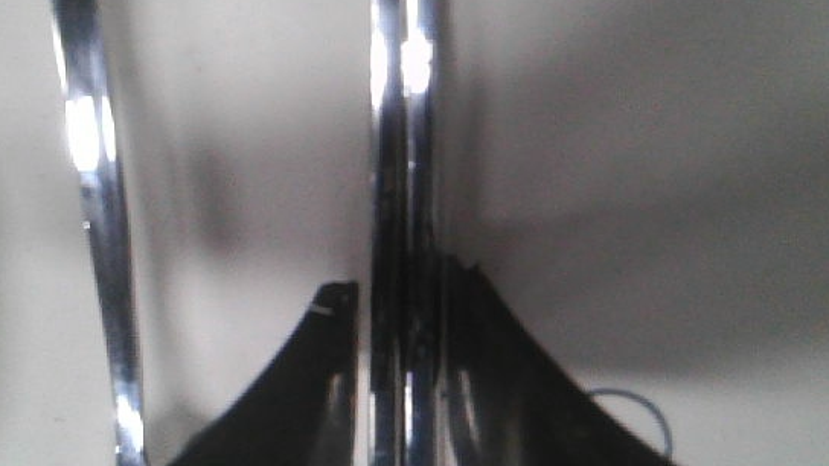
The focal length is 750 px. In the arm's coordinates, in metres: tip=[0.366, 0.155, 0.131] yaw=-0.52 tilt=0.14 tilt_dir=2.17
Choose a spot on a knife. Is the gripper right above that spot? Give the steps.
Knife: at (404, 12)
Where the gripper would land: (416, 309)
Gap right in the image ≈ -0.001 m
Gap up in the image ≈ 0.049 m
Image right, in the arm's axes = (cos(yaw), sin(yaw)) = (cos(-0.52), sin(-0.52)) = (0.868, -0.497)
Image up, in the arm's axes = (-sin(yaw), cos(yaw)) = (0.497, 0.868)
Move = gap right × image right + gap up × image up = -0.001 × (0.868, -0.497) + 0.049 × (0.497, 0.868) = (0.023, 0.043) m
Target = tip + move = (0.366, 0.155) + (0.023, 0.043) = (0.389, 0.198) m
Length of the move = √(0.023² + 0.043²) = 0.049 m
Lined up (within 0.02 m)? 0.049 ≥ 0.02, so no
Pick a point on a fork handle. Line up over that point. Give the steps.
Fork handle: at (78, 89)
Where the gripper would land: (416, 309)
Gap right in the image ≈ -0.052 m
Gap up in the image ≈ 0.038 m
Image right, in the arm's axes = (cos(yaw), sin(yaw)) = (cos(-0.52), sin(-0.52)) = (0.868, -0.497)
Image up, in the arm's axes = (-sin(yaw), cos(yaw)) = (0.497, 0.868)
Move = gap right × image right + gap up × image up = -0.052 × (0.868, -0.497) + 0.038 × (0.497, 0.868) = (-0.026, 0.059) m
Target = tip + move = (0.366, 0.155) + (-0.026, 0.059) = (0.340, 0.214) m
Length of the move = √((-0.026)² + 0.059²) = 0.064 m
Lined up before moving (within 0.02 m)? 0.064 ≥ 0.02, so no
